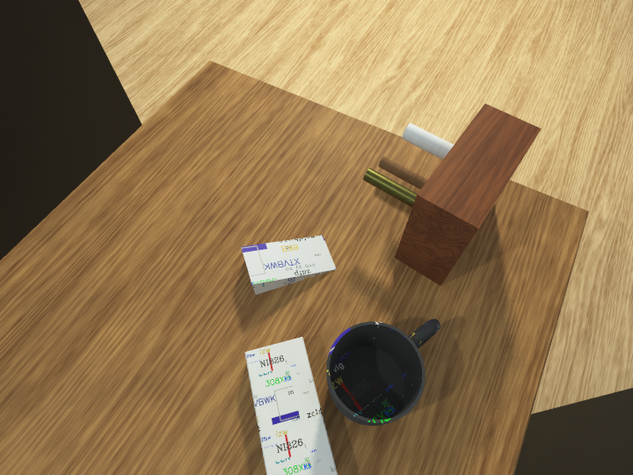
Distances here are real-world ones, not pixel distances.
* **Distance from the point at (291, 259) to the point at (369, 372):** 13 cm
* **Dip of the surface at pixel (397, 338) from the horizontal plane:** 88 degrees
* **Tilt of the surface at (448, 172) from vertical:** 90 degrees
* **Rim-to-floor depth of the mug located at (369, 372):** 5 cm
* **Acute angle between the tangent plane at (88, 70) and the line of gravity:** 0 degrees
